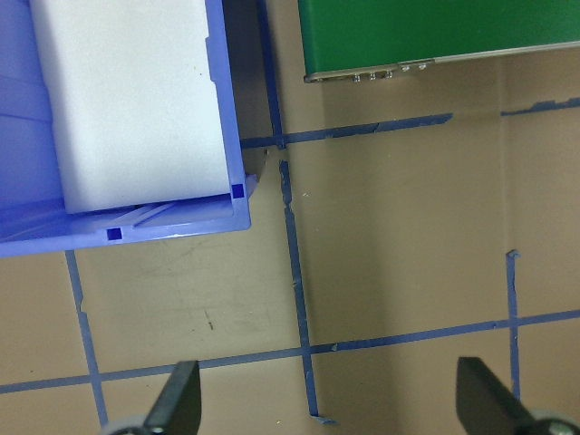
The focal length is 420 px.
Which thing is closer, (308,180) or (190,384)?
(190,384)

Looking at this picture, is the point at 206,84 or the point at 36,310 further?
the point at 36,310

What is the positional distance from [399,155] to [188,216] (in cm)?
23.2

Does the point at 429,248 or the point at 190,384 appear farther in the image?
the point at 429,248

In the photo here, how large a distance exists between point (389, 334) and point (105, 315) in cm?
31.9

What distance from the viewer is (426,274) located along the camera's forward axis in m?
0.466

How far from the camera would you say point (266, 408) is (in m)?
0.488

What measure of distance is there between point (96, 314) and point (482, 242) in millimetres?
435

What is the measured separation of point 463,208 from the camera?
455 millimetres

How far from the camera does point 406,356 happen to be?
0.481 meters

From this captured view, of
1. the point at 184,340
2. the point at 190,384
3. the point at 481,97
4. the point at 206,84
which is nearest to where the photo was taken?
the point at 190,384

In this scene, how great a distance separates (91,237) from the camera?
12.29 inches

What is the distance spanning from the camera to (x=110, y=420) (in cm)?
48.8

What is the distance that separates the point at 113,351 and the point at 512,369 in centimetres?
45.9

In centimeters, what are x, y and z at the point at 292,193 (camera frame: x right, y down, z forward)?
(-0.1, -2.6, 44.9)

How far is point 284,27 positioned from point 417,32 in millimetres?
135

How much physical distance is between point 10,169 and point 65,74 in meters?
0.112

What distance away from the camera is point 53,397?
481 mm

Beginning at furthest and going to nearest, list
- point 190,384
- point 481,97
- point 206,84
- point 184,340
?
point 184,340 > point 481,97 > point 206,84 > point 190,384

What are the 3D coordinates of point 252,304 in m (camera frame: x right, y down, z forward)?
(-0.046, 0.096, 0.468)

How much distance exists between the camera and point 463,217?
1.498 feet

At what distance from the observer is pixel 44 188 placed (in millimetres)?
383

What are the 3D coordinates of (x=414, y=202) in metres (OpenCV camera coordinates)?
(0.131, -0.017, 0.453)
